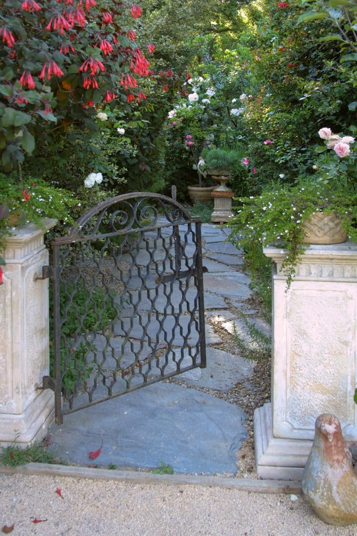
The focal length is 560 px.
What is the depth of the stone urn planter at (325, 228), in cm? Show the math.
Edges: (304, 230), (346, 230)
True size ≈ 16.8 cm
Apparent size = 346 − 304 = 42 px
Distance from the camera = focal length × true size ÷ apparent size = 560 × 16.8 ÷ 42 = 224.0 cm
